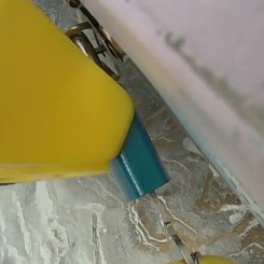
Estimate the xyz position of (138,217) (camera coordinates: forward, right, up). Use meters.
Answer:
(0.155, 0.003, -0.031)

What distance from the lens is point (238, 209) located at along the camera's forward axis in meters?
0.135

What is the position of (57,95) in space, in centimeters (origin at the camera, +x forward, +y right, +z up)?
(7.8, -1.3, 0.7)

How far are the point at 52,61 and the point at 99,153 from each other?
0.065 ft

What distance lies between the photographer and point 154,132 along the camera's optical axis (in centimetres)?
16.8

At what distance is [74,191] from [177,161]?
0.048m

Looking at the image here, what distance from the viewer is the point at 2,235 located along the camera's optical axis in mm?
191

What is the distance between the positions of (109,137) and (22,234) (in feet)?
0.379

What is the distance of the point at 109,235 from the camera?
15.9 centimetres

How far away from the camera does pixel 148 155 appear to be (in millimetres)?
89

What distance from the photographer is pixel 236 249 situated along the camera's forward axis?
0.424 ft

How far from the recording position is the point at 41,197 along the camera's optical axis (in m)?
0.187

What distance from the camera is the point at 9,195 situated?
19.9 cm

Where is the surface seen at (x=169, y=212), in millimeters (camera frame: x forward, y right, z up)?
(149, 13, -28)

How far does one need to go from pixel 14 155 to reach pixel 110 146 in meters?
0.019

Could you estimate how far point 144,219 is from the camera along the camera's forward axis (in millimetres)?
153

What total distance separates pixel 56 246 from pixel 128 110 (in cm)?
10.2
